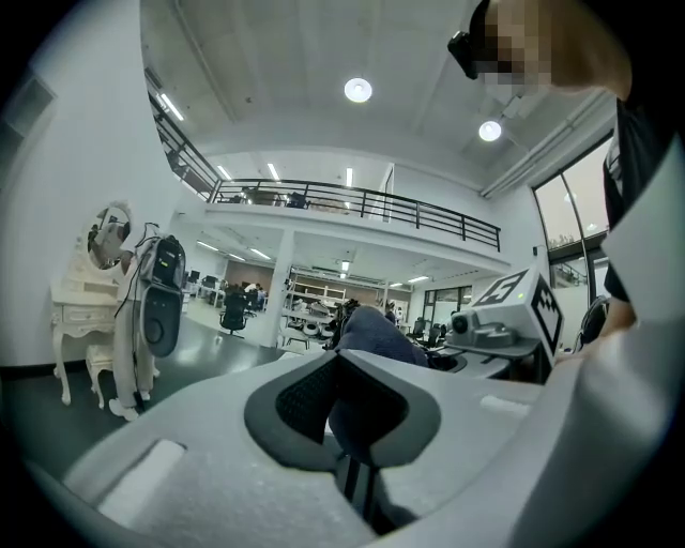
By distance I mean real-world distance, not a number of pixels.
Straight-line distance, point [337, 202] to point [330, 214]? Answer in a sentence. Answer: The direct distance between point [337, 202] and point [330, 214] works out to 2 feet.
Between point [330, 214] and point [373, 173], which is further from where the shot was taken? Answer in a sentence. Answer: Of point [373, 173] and point [330, 214], the camera is farther from point [373, 173].
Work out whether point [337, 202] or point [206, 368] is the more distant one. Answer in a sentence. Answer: Comparing how far point [337, 202] and point [206, 368] are from the camera, the farther is point [337, 202].
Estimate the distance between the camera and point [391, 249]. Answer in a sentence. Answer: The estimated depth of point [391, 249] from the camera is 11 feet.
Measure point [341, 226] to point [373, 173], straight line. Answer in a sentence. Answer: The Euclidean distance from point [341, 226] to point [373, 173] measures 11 feet.
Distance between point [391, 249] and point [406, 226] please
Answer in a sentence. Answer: The real-world distance between point [391, 249] and point [406, 226] is approximately 2 feet.
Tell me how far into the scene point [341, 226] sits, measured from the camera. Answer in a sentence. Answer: Point [341, 226] lies at roughly 10 feet from the camera.
